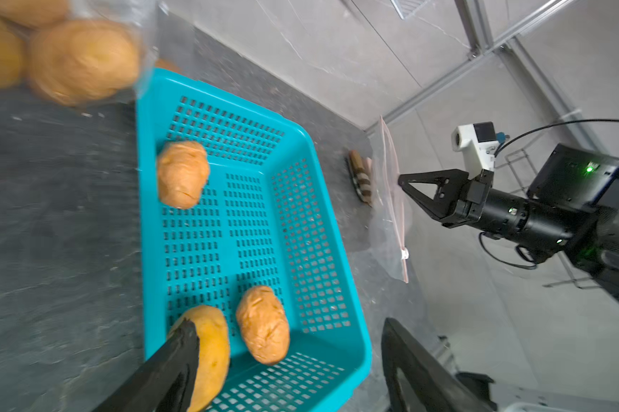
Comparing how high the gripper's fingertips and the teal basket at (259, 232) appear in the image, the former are lower.
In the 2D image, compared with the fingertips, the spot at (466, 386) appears lower.
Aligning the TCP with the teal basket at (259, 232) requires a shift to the left.
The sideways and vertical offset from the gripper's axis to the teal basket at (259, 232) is 0.052 m left and 0.132 m down.
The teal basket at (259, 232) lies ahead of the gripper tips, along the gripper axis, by 0.267 m.
